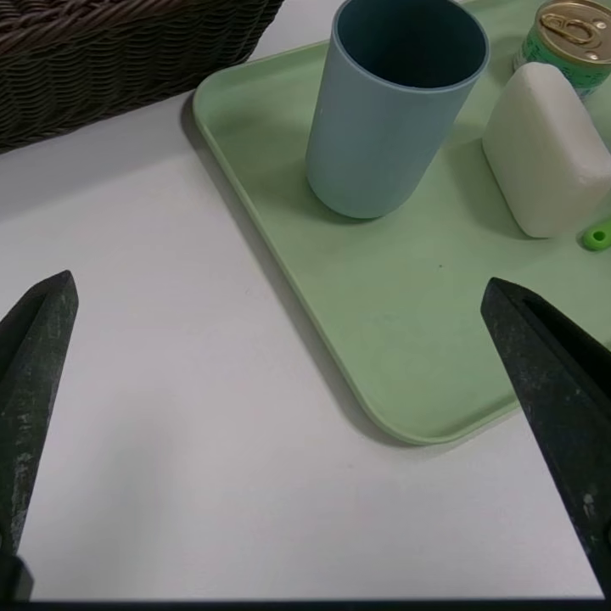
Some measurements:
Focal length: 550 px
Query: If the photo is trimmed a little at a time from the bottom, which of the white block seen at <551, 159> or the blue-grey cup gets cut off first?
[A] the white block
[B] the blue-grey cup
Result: A
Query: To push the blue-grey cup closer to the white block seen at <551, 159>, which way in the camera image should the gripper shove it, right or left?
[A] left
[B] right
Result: B
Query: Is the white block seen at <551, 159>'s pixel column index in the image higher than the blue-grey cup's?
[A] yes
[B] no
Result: A
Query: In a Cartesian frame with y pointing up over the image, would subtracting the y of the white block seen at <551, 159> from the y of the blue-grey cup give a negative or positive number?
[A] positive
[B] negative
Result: A
